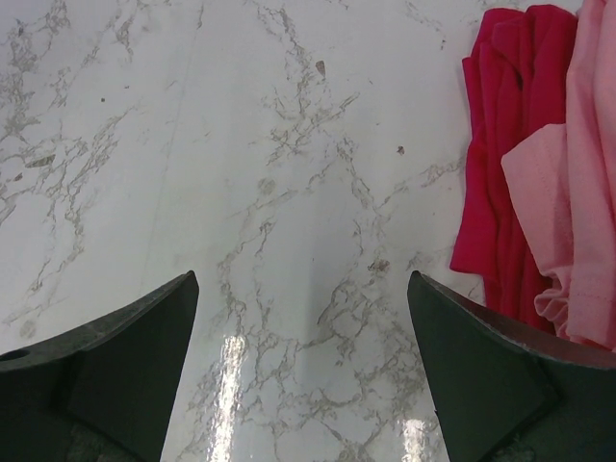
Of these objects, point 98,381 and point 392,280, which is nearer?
point 98,381

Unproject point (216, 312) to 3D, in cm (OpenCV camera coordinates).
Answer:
(-5.8, 5.2, 24.4)

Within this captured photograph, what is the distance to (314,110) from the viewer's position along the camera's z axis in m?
0.28

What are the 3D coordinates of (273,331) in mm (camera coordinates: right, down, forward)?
(-20, 62, 235)

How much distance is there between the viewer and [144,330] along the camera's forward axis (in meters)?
0.10

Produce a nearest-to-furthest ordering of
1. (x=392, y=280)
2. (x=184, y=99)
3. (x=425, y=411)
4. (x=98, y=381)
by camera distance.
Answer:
(x=98, y=381), (x=425, y=411), (x=392, y=280), (x=184, y=99)

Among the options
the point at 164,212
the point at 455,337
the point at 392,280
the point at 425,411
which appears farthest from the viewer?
the point at 164,212

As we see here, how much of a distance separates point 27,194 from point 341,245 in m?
0.25

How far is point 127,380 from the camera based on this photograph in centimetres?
9.3

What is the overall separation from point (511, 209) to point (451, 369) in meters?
0.14

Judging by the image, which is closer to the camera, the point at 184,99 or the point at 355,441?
the point at 355,441

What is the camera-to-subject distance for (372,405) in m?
0.21

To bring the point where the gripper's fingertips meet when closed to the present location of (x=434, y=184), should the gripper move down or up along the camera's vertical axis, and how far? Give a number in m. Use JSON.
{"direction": "up", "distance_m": 0.052}

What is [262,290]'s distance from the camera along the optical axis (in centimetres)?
24.4

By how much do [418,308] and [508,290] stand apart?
0.283ft

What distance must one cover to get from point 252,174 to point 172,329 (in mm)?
165

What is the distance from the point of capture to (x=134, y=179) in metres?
0.28

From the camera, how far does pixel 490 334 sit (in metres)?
0.09

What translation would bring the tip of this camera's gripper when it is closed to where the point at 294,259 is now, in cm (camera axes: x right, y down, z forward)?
(-0.6, -0.3, 9.8)

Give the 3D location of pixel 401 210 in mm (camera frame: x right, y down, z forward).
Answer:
(63, -14, 247)

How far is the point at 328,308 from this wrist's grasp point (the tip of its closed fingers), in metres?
0.09

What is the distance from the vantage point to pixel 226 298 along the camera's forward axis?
246 millimetres

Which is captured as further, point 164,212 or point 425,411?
point 164,212

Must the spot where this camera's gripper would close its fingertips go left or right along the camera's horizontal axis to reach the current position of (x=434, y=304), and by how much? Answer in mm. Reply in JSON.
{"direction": "right", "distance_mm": 44}

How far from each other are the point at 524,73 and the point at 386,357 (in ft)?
0.59

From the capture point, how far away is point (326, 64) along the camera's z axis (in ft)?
0.96

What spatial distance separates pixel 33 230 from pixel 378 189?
0.26 metres
